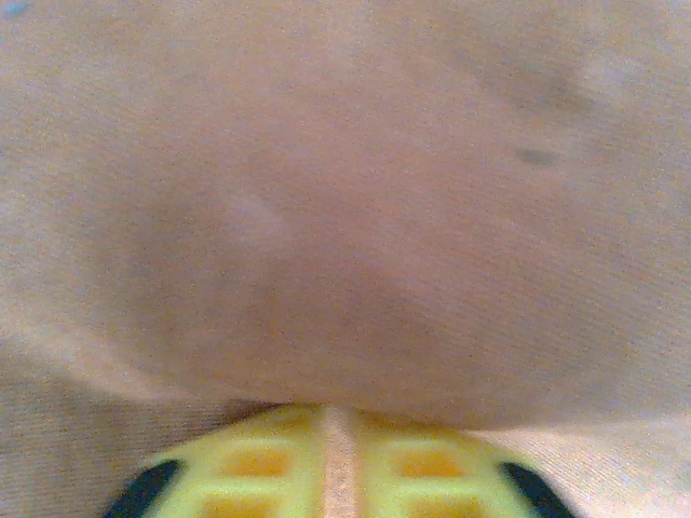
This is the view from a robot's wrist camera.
> Of the two, the point at <217, 498> and the point at <454, 427>, which is closest to the camera?
That's the point at <217, 498>.
> Distance of the point at <397, 451> from the lens in mm?
The point at <397, 451> sits about 70mm away.
> depth from camera for the point at <396, 442>
(Unit: mm)
71mm.
> How long would a straight line from the point at <397, 451> to the point at <362, 437> be in mm?
The distance is about 7mm.
> Say how far the point at <454, 427> is from the point at <270, 440>. (Unit: mm)
About 36mm, straight-line.
> I want to know how far the point at <362, 437> is from the camera. (Unit: mm)
Estimated at 73mm.
> Taking depth into account, what's the distance between the point at <353, 430> and the point at <396, 442> in mm?
approx 10mm
